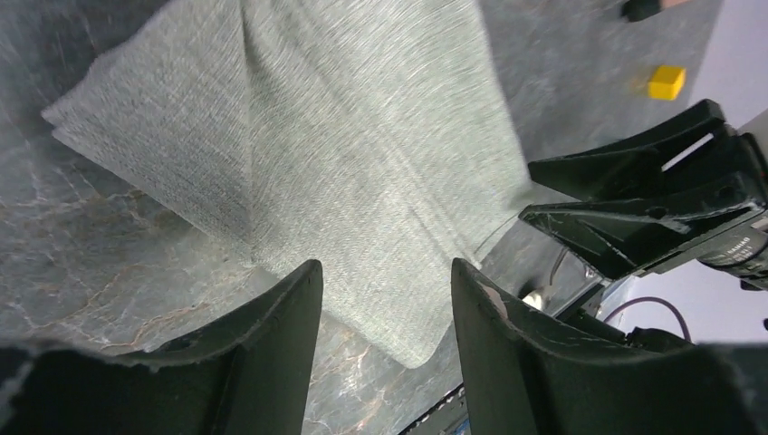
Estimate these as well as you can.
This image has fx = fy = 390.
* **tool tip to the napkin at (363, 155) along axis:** 0.061 metres
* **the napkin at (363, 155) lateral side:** left
